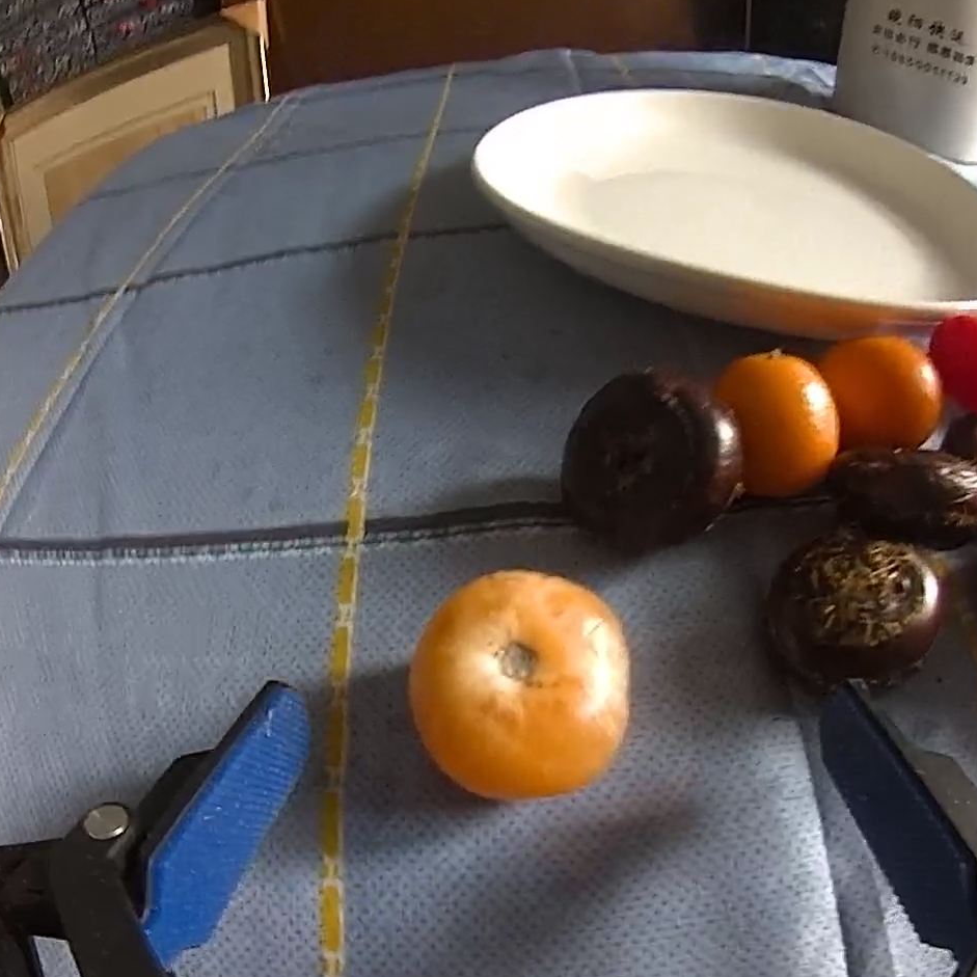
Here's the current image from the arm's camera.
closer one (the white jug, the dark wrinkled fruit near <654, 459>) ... The dark wrinkled fruit
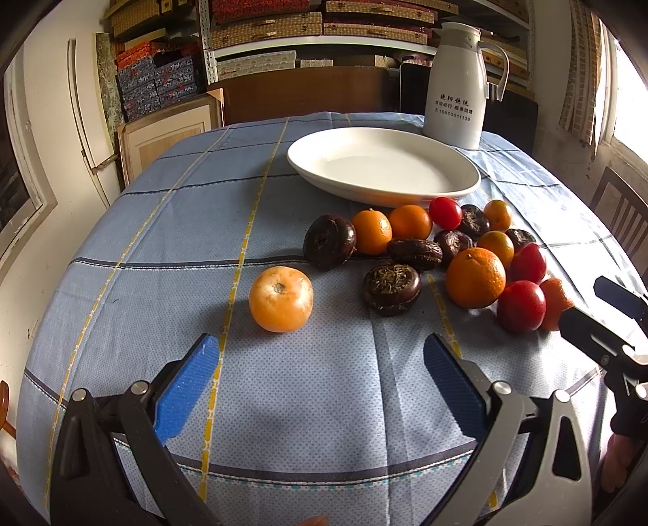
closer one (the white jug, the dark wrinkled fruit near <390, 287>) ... The dark wrinkled fruit
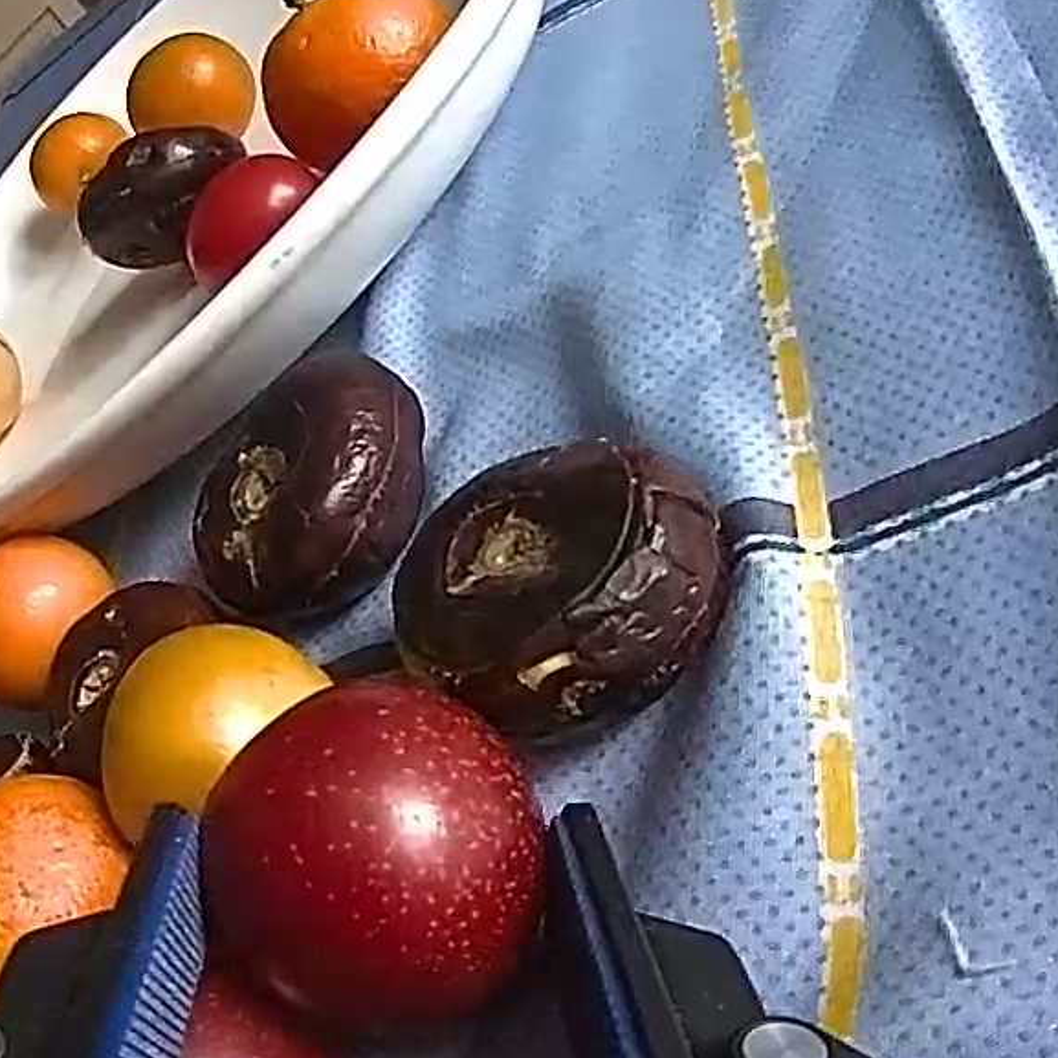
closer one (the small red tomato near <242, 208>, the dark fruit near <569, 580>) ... The dark fruit
